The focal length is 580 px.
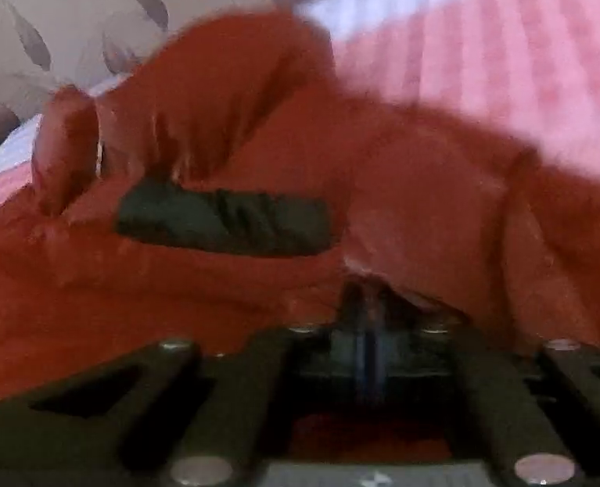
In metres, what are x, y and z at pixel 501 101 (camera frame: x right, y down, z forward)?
(0.099, -0.070, 0.273)

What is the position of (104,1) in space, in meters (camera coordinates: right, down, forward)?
(-0.219, -0.252, 0.571)

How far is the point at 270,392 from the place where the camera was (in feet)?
0.257

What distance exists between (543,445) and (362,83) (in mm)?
325

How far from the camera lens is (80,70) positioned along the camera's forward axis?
677 millimetres

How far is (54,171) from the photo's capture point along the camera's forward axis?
0.339m

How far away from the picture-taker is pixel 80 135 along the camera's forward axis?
1.089 feet

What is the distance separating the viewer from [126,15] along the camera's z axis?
1.885 feet

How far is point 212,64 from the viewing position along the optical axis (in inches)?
11.04

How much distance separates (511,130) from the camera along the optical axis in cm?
25.5

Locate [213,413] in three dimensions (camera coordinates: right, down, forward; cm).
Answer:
(-1.1, 2.2, 7.2)

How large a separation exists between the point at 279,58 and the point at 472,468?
0.253m

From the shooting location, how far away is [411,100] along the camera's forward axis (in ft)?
1.024

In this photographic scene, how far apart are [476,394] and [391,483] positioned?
22 millimetres

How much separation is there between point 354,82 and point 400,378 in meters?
0.300

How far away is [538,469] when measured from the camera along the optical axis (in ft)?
0.185

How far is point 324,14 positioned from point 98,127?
0.778 ft
